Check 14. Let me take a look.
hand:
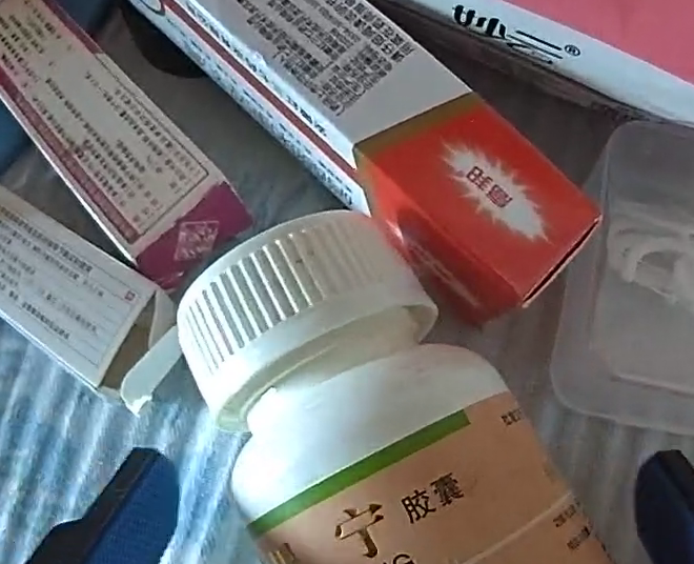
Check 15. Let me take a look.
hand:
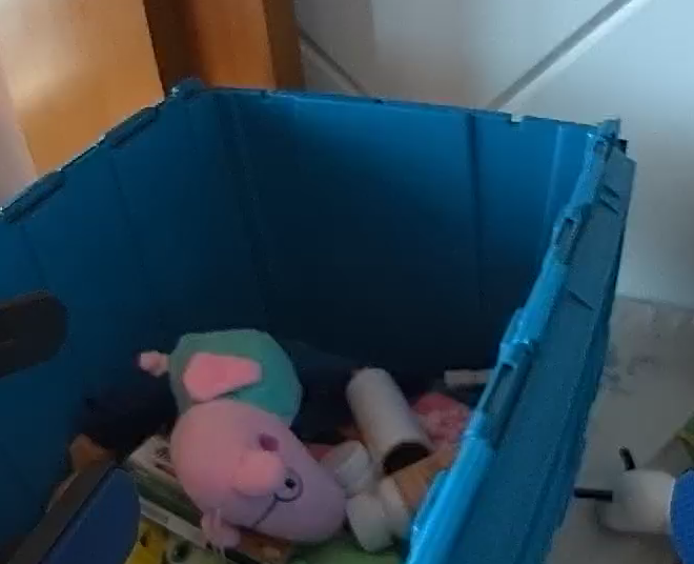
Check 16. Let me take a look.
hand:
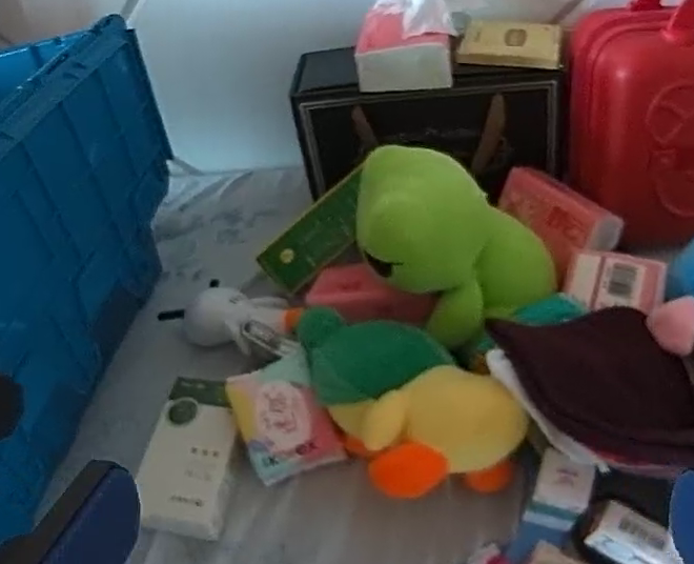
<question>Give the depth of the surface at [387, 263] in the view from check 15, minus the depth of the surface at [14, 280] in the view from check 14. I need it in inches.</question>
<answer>18.8 in.</answer>
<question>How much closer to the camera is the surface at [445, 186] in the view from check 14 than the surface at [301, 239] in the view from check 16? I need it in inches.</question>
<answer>21.4 in.</answer>
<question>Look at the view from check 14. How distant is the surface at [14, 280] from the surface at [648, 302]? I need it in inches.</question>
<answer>5.9 in.</answer>
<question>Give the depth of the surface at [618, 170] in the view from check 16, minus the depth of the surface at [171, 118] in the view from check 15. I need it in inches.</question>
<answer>3.1 in.</answer>
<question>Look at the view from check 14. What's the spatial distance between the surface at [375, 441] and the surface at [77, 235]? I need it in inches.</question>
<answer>3.8 in.</answer>
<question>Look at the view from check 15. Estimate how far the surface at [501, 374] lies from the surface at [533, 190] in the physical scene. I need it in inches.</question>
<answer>11.3 in.</answer>
